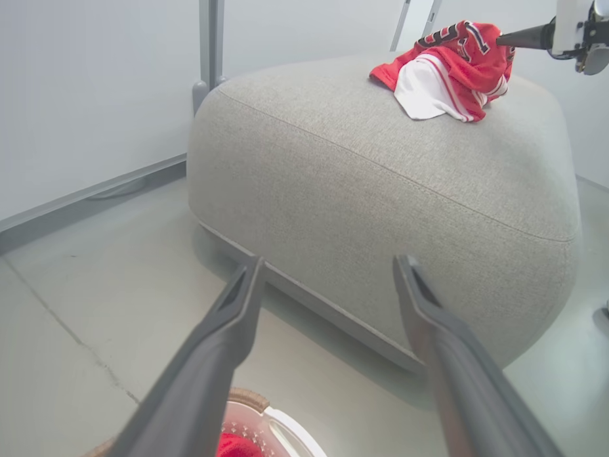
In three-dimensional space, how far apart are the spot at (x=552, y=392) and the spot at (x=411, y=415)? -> 11.7 inches
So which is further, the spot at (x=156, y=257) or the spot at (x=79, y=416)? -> the spot at (x=156, y=257)
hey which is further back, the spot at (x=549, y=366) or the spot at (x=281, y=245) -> the spot at (x=549, y=366)
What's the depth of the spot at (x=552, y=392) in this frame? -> 20.8 inches
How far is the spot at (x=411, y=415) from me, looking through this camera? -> 18.6 inches
